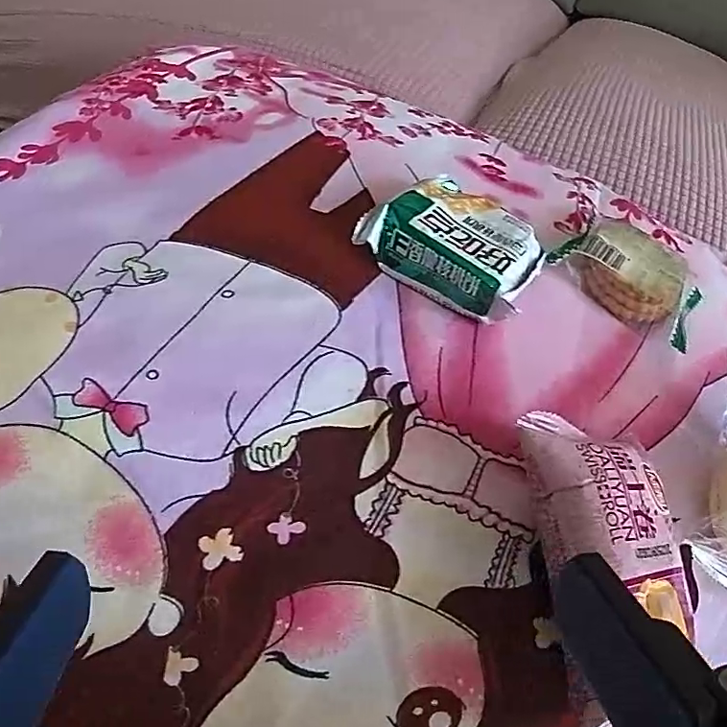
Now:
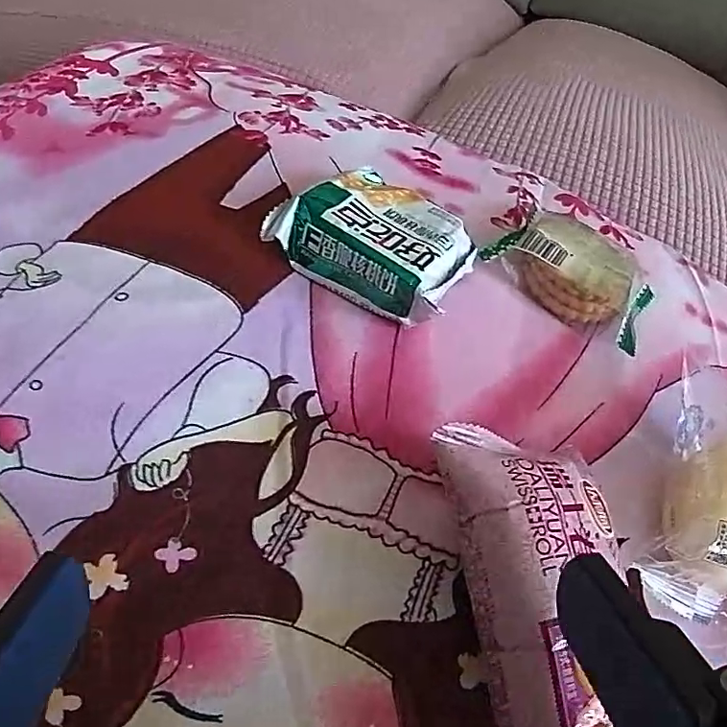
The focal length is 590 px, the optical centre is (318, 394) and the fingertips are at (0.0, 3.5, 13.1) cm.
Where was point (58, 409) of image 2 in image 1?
[175, 396]
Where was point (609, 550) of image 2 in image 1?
[665, 526]
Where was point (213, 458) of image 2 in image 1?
[319, 442]
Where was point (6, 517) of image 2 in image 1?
[126, 496]
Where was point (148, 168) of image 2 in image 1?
[238, 172]
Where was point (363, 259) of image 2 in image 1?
[448, 263]
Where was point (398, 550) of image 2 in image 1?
[481, 524]
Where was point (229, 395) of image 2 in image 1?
[332, 385]
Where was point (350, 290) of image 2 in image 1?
[434, 290]
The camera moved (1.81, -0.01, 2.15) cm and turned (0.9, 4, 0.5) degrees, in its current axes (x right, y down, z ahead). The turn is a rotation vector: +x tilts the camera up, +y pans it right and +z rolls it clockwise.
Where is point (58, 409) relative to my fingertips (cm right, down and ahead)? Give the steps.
Same point in image 1: (175, 396)
Lens distortion: too large to triangulate
Estimated depth ~ 16.9 cm
Right of the camera ~ -8.0 cm
Down from the camera ~ 0.4 cm
From the fingertips = (right, down, depth) - fingertips = (-8.0, 0.4, 16.9) - (0.0, 3.5, 13.1) = (-8.0, -3.1, 3.8) cm
If I closed now, would that point be between the fingertips? no
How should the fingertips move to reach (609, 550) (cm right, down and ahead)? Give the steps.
Same point in image 1: (665, 526)
Lens distortion: too large to triangulate
Estimated depth ~ 14.9 cm
Right of the camera ~ 8.3 cm
Down from the camera ~ 4.4 cm
From the fingertips = (right, down, depth) - fingertips = (8.3, 4.4, 14.9) - (0.0, 3.5, 13.1) = (8.3, 0.9, 1.8) cm
If I closed now, would that point be between the fingertips? no
